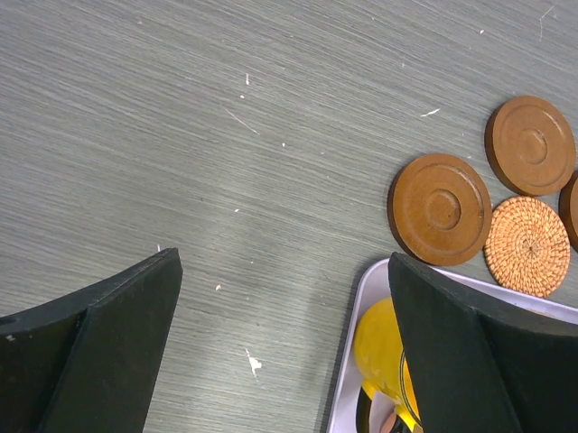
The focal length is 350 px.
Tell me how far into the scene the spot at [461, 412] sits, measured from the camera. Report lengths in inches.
About 3.4 inches from the camera.
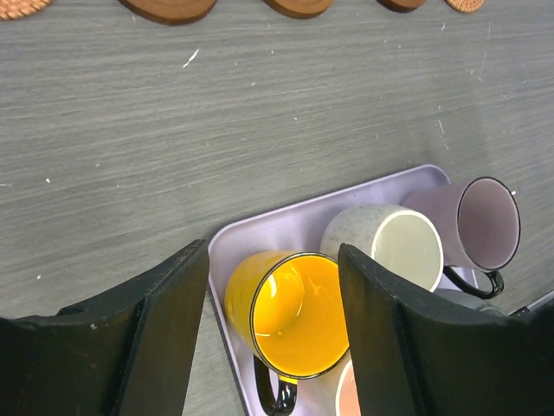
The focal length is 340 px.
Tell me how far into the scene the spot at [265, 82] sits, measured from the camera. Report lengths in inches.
About 13.2 inches from the camera.
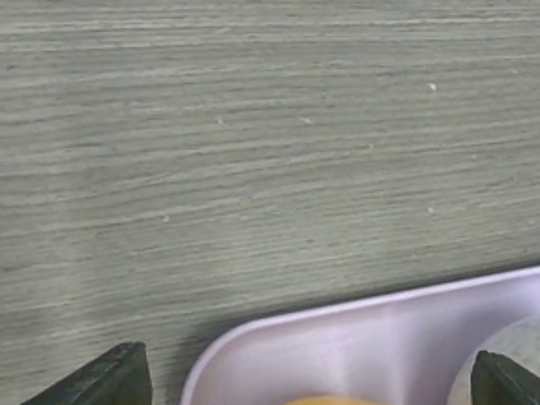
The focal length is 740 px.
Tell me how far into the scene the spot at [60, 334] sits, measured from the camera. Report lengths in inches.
About 10.0 inches from the camera.
